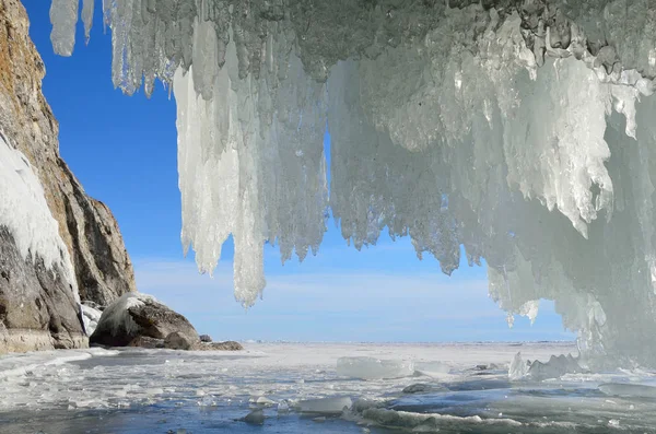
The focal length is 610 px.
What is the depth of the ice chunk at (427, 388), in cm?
518.2
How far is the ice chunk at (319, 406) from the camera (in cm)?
390.4
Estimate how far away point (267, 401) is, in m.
4.316
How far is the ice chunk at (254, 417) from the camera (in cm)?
342.4
